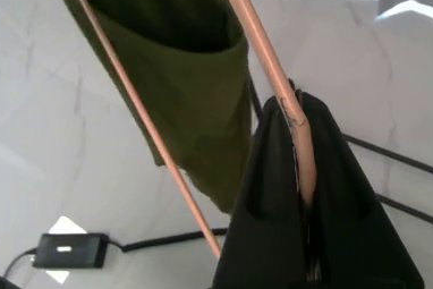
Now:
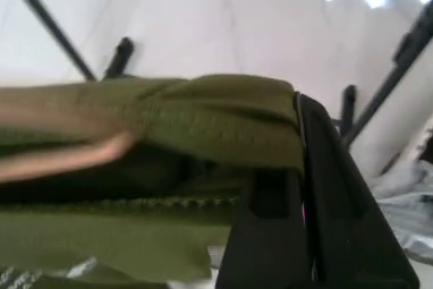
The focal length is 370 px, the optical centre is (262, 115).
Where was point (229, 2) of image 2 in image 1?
[388, 52]
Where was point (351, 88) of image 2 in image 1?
out of view
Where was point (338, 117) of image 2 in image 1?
out of view
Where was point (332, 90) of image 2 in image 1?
out of view
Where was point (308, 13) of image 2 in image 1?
out of view
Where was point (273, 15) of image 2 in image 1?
out of view
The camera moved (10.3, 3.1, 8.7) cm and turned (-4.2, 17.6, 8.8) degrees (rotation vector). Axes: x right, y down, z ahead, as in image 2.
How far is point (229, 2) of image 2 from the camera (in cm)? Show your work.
In image 1: (388, 52)
Lens distortion: small
Without the rotation = (388, 52) rotated by (4.2, -17.6, -8.8) degrees = (259, 18)
Parallax in x = 259 − 229 = 30 px
Pixels from centre = 259 − 262 = -3 px
Depth = (focal length × move right − pixels from centre × move ahead) ÷ parallax = (370 × 10.3 − (-3) × 8.7) ÷ 30 = (3811 − (-26.1)) ÷ 30 = 3837.1 ÷ 30 = 127.9 cm
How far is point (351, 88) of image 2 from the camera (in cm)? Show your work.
In image 1: out of view, so can't triangulate
Estimated depth ≈ 111.9 cm
